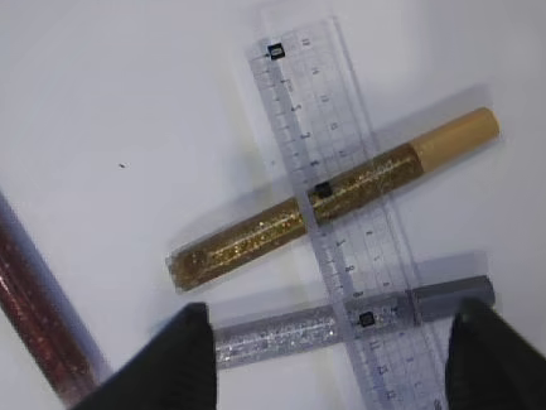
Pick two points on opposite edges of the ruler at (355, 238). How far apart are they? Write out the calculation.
Physical span: about 3.1 cm
Edges: (315, 252), (392, 227)
Span in pixels = sqrt((392 - 315)^2 + (252 - 227)^2) = 81 px
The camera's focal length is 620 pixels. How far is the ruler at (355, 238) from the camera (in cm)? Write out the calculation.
Depth = focal length * physical span / span in pixels = 620 * 3.1 / 81 = 23.7 cm
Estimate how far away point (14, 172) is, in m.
0.219
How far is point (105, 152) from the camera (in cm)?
22.2
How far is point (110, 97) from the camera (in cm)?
22.0
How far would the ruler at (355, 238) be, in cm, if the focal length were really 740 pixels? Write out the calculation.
Depth = focal length * physical span / span in pixels = 740 * 3.1 / 81 = 28.3 cm
